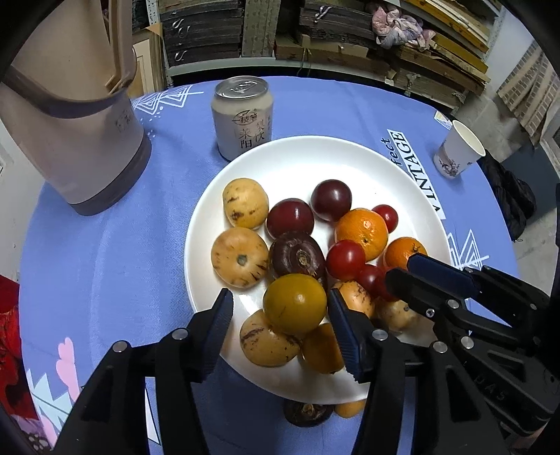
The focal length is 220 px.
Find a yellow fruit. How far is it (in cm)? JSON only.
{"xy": [294, 300], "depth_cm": 10.9}
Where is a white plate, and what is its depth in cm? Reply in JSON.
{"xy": [288, 166], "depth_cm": 22.1}
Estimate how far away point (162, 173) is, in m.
0.229
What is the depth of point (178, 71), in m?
0.772
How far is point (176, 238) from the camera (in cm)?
19.4
